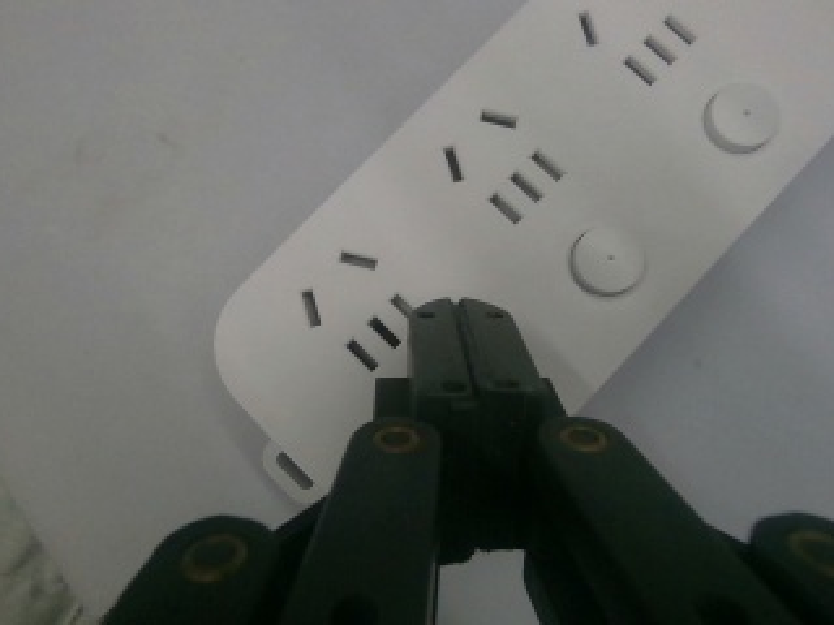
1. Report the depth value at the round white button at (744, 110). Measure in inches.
About 4.6 inches
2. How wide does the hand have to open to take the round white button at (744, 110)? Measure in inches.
About 0.6 inches
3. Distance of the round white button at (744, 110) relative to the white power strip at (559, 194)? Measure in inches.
About 1.7 inches
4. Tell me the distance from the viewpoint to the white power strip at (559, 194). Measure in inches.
About 4.6 inches
